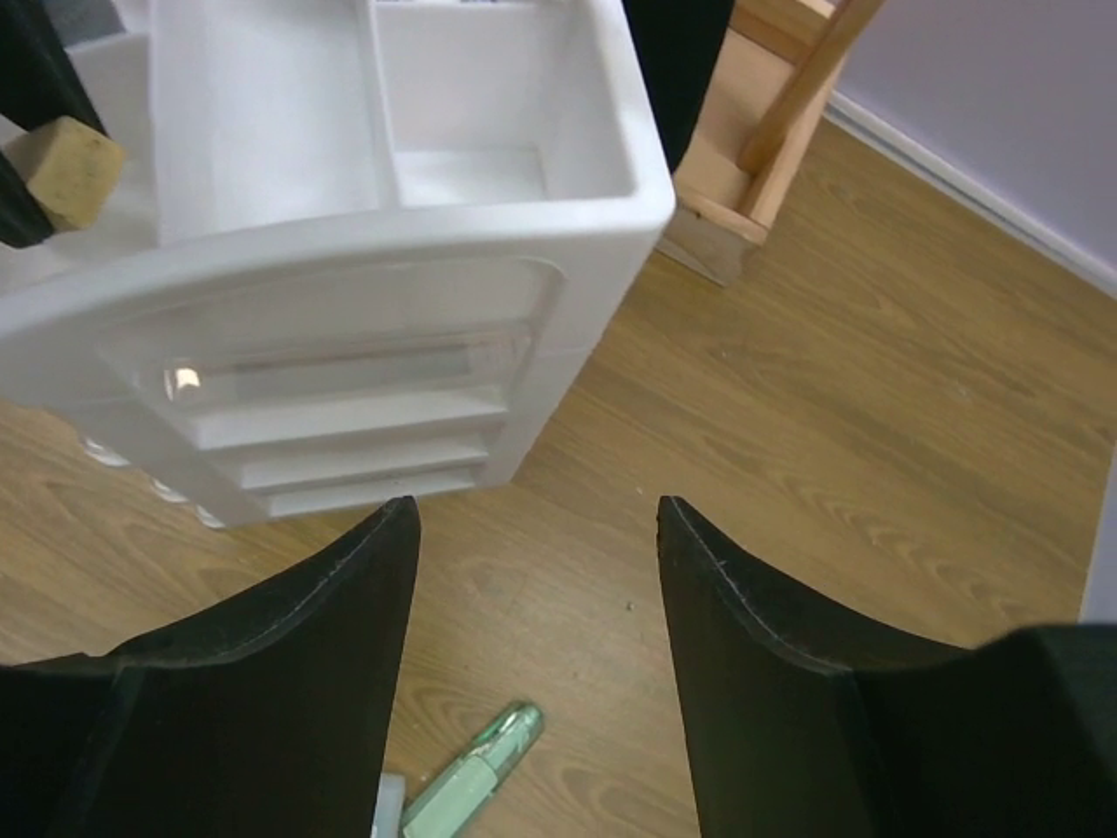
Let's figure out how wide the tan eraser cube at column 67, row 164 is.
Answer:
approx. 0.8 inches
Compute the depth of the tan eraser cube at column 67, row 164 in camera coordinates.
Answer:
approx. 5.6 inches
